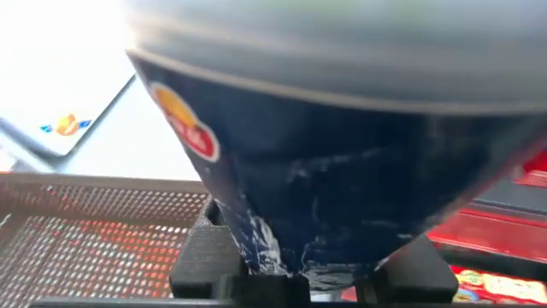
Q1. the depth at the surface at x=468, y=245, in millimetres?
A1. 268 mm

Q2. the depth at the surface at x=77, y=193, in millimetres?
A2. 397 mm

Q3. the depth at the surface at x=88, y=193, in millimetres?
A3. 394 mm

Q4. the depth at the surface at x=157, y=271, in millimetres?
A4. 378 mm

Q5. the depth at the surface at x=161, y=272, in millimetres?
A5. 377 mm

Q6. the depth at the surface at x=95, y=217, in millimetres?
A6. 424 mm

